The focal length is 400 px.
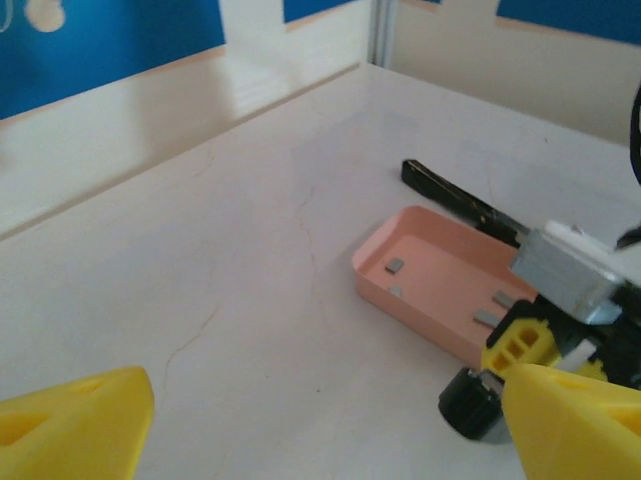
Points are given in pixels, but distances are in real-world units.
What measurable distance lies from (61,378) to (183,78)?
1.412 feet

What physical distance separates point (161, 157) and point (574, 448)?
0.637m

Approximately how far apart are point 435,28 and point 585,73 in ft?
0.959

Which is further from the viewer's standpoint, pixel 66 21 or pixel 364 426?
pixel 66 21

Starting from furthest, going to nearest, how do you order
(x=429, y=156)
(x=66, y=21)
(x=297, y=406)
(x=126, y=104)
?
(x=429, y=156), (x=126, y=104), (x=66, y=21), (x=297, y=406)

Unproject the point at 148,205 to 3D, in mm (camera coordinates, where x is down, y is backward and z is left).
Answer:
(-46, -526, 231)

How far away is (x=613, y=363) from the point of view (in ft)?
0.636

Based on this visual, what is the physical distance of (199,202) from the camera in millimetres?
529

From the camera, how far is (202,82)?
0.607 metres

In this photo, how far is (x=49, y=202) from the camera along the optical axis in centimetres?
51.5

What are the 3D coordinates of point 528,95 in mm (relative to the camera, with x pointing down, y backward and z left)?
(-273, -738, -392)

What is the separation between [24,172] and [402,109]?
1.920 feet

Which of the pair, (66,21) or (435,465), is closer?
(435,465)

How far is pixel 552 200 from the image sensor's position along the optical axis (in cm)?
53.1

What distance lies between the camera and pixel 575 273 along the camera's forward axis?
0.165 meters

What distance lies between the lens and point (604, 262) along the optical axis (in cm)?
15.9

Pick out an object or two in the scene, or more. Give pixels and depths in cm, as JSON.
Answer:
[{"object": "black bar", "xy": [456, 192], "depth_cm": 50.2}, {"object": "tray", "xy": [431, 250], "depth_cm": 46.3}]

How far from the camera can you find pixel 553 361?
243 millimetres
